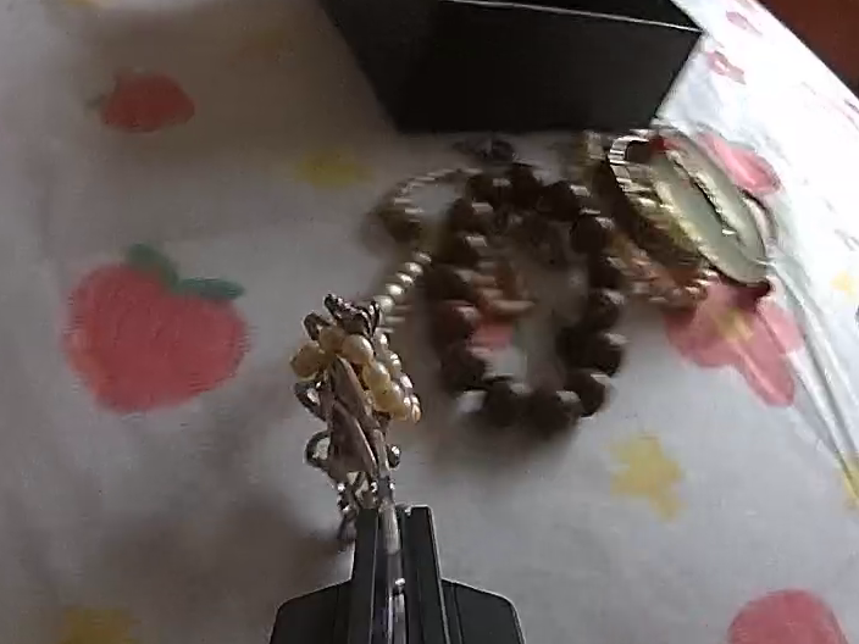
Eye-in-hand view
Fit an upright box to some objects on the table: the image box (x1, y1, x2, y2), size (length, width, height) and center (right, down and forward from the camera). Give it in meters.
- brown wooden bead bracelet: [420, 162, 626, 433], [0.091, 0.061, 0.016], [0.029, -0.009, 0.222] m

